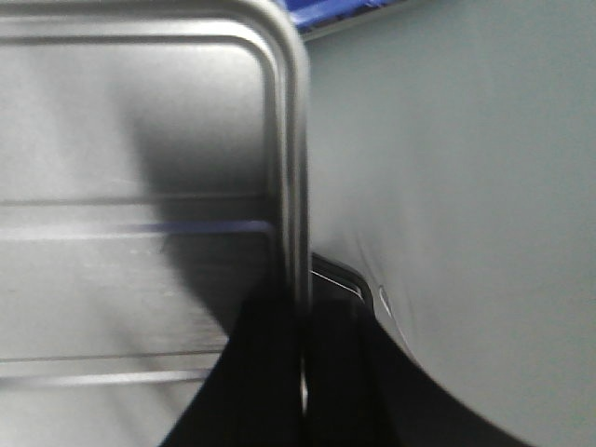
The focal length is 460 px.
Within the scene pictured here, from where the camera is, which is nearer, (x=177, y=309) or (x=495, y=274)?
(x=177, y=309)

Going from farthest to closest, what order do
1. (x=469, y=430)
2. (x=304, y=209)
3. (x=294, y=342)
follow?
(x=304, y=209) → (x=294, y=342) → (x=469, y=430)

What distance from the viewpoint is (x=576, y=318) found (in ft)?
2.89

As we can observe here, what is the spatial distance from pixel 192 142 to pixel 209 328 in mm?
52

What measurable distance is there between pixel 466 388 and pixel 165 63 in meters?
1.17

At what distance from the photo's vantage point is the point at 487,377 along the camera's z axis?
1.07 meters

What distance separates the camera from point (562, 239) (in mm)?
891

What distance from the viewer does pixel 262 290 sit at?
0.394ft

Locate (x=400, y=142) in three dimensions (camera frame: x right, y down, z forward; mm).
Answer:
(209, -134, 932)

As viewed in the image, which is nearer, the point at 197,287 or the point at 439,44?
the point at 197,287

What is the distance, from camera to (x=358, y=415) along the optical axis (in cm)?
7.5

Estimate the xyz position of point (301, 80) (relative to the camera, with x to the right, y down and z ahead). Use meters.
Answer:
(0.001, -0.029, 0.103)

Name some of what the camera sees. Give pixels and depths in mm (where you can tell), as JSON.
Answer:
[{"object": "tray", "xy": [141, 139], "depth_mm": 110}, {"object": "blue strip", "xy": [326, 12]}]

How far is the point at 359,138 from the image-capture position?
3.101ft

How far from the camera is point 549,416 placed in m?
1.11

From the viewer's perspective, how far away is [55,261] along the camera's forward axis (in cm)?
12.2

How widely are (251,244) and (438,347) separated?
1061 mm

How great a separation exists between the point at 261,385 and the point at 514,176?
2.992 ft
